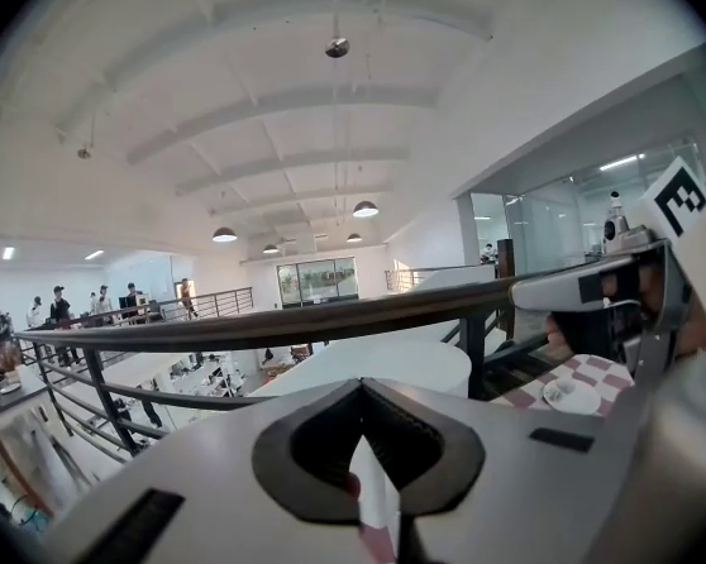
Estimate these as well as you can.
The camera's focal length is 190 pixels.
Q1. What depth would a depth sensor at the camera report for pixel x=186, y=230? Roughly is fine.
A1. Approximately 3.7 m.

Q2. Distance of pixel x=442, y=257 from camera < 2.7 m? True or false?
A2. False.

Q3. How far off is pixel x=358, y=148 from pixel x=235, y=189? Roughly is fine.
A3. Approximately 3.1 m.

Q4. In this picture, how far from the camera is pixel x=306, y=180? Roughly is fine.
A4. Approximately 4.4 m.

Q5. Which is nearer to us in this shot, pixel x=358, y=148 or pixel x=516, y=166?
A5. Pixel x=516, y=166.

